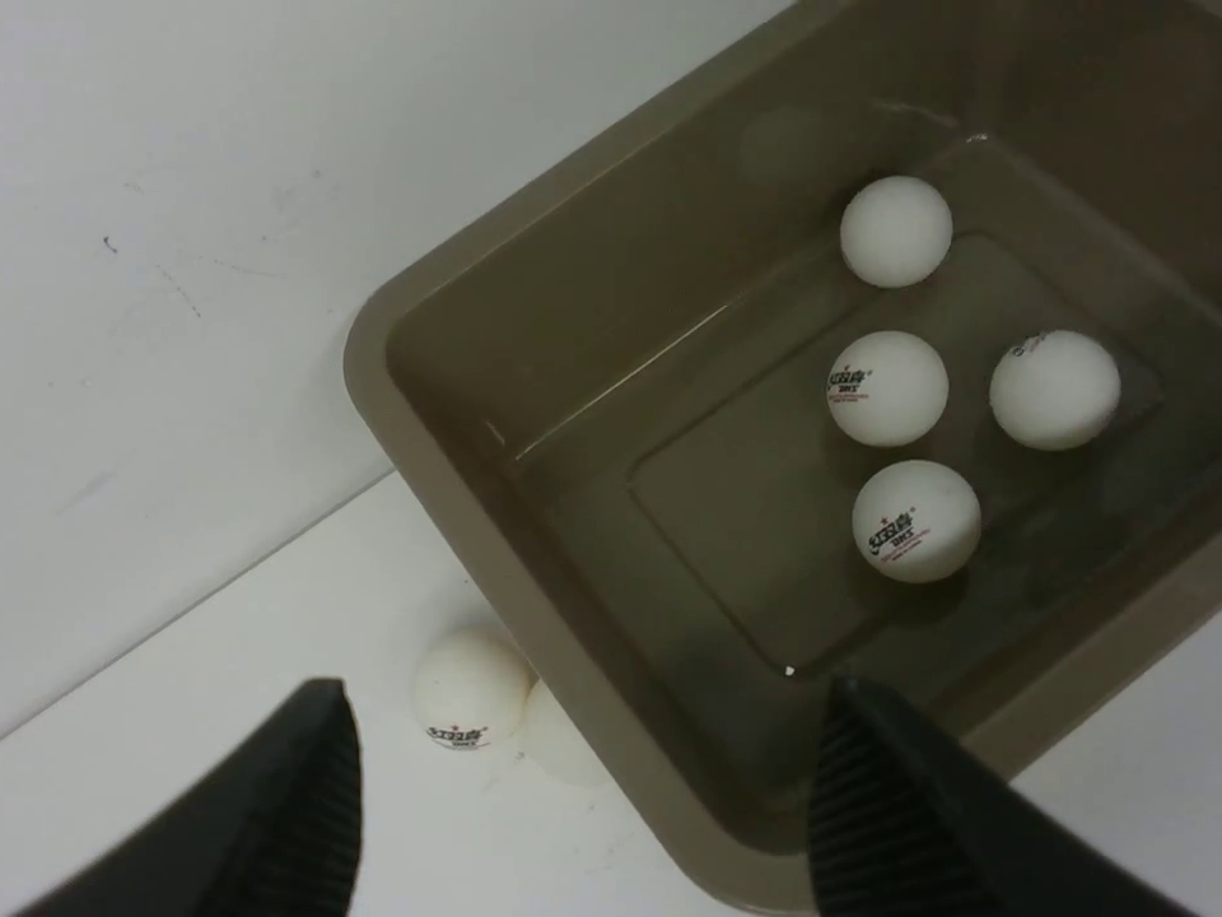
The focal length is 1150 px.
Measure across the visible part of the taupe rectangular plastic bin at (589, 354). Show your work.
Real size ≈ 22.6 cm
Opposite edges: (730, 49), (1152, 660)
Size in pixels = sqrt((1152 - 730)^2 + (660 - 49)^2) = 743 px
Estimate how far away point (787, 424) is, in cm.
42.4
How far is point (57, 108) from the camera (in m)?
0.263
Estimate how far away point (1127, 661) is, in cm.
28.3
